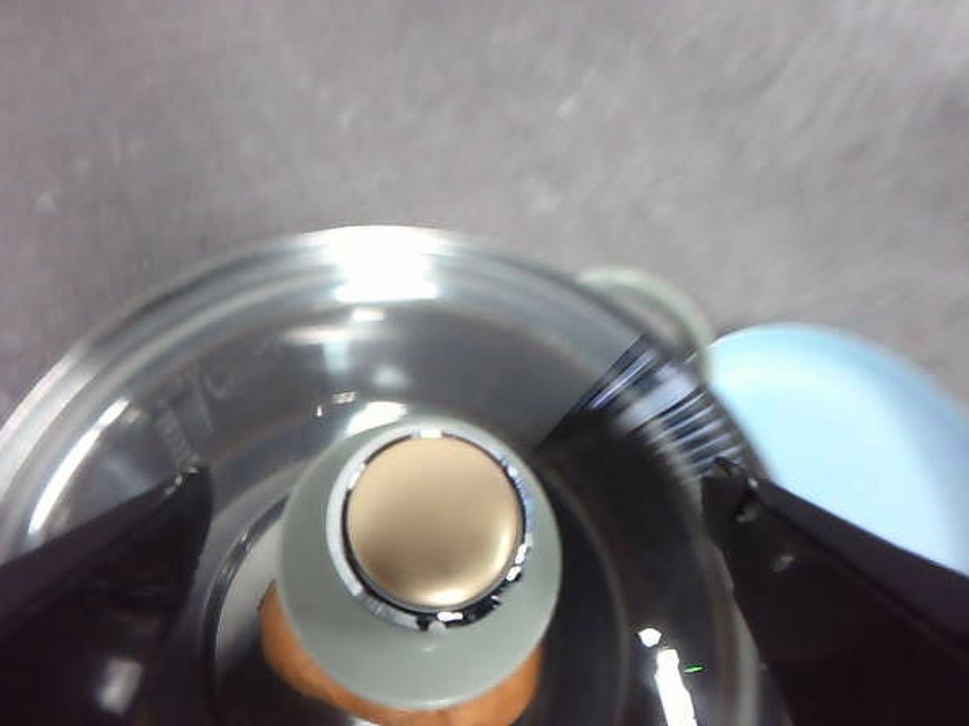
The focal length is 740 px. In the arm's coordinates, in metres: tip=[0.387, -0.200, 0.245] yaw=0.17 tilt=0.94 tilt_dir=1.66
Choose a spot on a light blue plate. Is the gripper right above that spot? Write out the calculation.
Light blue plate: at (823, 417)
Spot straight below the gripper: (441, 584)
Error right in the image ≈ 0.229 m
Error up in the image ≈ 0.147 m
Image right, in the arm's axes = (cos(yaw), sin(yaw)) = (cos(0.17), sin(0.17)) = (0.986, 0.169)
Image up, in the arm's axes = (-sin(yaw), cos(yaw)) = (-0.169, 0.986)
Move = error right × image right + error up × image up = 0.229 × (0.986, 0.169) + 0.147 × (-0.169, 0.986) = (0.201, 0.184) m
Goal = tip + move = (0.387, -0.200) + (0.201, 0.184) = (0.588, -0.016) m
Length of the move = √(0.201² + 0.184²) = 0.273 m
Lined up (within 0.02 m)? 0.273 ≥ 0.02, so no
